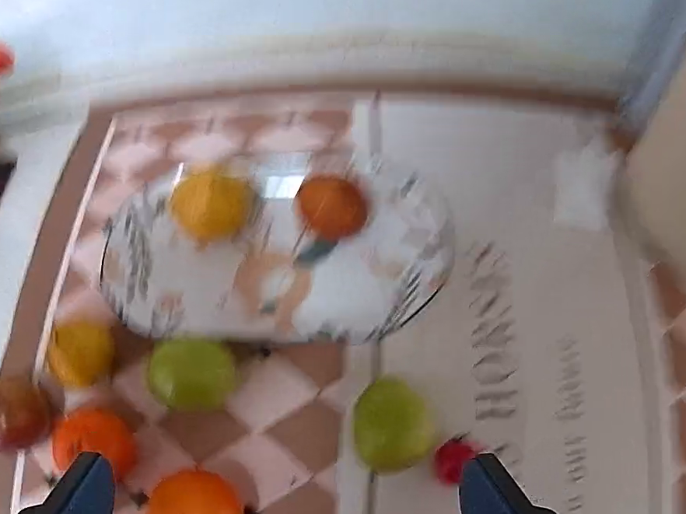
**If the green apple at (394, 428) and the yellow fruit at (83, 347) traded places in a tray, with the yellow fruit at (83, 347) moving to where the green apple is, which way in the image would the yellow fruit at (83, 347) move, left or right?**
right

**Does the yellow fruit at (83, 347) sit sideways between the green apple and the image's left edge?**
yes

